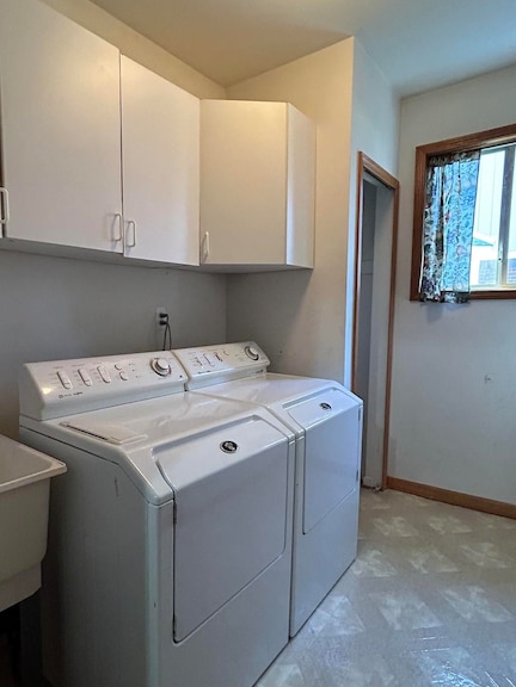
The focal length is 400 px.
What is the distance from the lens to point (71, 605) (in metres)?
1.17

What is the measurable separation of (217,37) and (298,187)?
866 millimetres

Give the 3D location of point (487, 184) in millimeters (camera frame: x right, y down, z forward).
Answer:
(1417, -994, 2738)

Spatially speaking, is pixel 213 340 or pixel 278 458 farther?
pixel 213 340

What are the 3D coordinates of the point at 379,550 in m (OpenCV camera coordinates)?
(0.66, 1.15, 2.28)

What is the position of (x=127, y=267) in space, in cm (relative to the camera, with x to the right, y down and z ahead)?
(-69, -39, 201)

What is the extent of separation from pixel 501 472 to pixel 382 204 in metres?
1.93

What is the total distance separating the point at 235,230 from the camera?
204cm

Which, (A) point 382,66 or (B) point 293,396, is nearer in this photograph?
(B) point 293,396

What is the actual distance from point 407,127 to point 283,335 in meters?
1.68

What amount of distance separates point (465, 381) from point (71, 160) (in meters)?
2.62

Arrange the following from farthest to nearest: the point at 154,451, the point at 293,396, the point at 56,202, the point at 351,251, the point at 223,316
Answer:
the point at 223,316 > the point at 351,251 > the point at 293,396 > the point at 56,202 > the point at 154,451

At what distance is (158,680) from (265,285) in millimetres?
1998

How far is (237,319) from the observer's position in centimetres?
267

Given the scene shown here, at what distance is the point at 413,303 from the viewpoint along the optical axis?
2924 mm

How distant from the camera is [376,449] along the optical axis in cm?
302

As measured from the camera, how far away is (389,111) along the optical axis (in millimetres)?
2696

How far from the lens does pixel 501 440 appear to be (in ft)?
8.91

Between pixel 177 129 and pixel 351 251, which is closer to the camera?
pixel 177 129

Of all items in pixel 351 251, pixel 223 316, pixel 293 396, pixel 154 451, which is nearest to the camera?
pixel 154 451

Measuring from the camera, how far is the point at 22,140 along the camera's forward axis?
123 cm

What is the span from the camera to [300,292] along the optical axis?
2390 millimetres

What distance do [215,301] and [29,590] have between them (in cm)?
189
